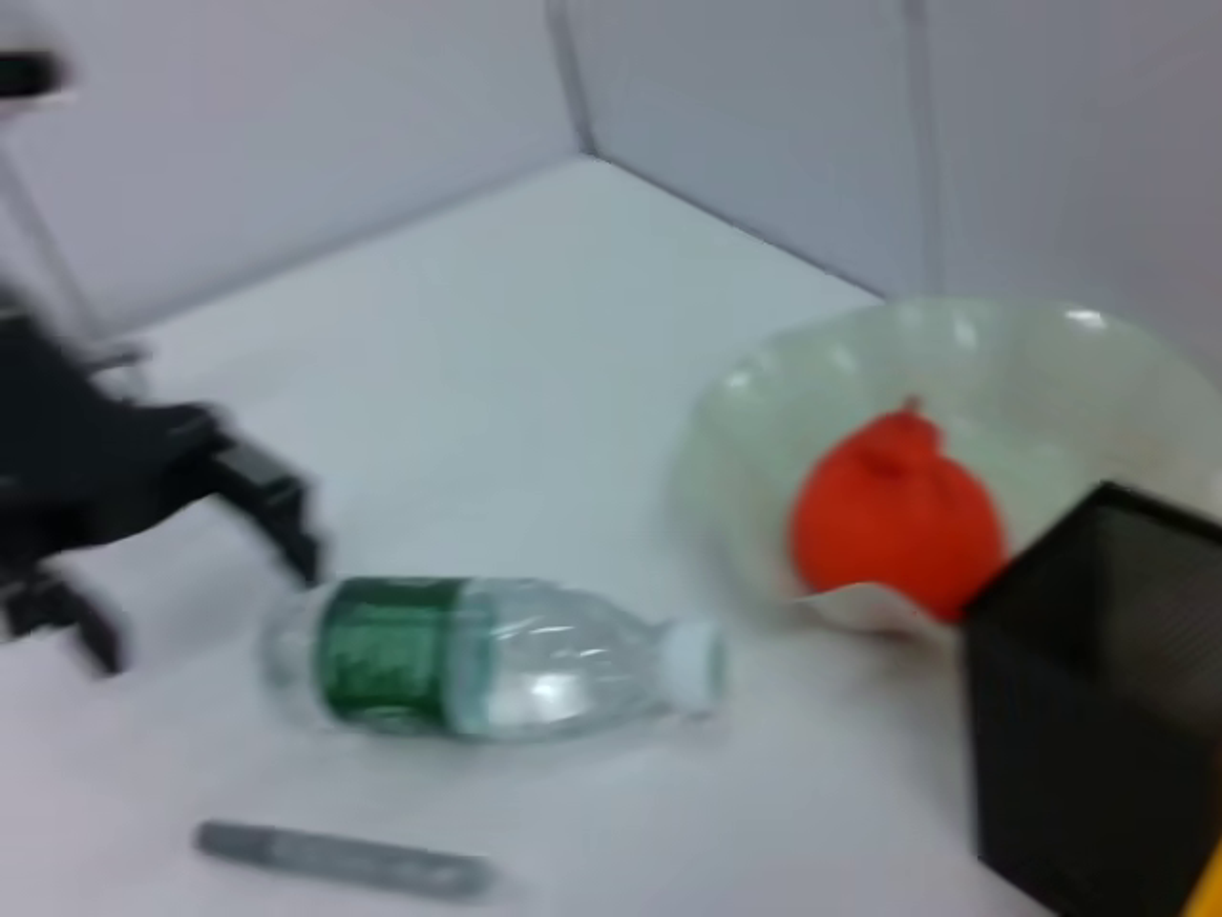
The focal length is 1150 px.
**After a horizontal flip of the picture, which one should I tell a viewer is the rightmost, the green label at (x=384, y=635) or the white cap at (x=694, y=648)?**
the green label

**Suppose the robot's fingers can barely span the bottle at (x=503, y=660). Would they span the white cap at (x=694, y=648)?**
yes

**After rotating the photo 90 degrees counterclockwise, is the green label at (x=384, y=635) lower or higher than the white cap at (x=694, y=648)?**
lower

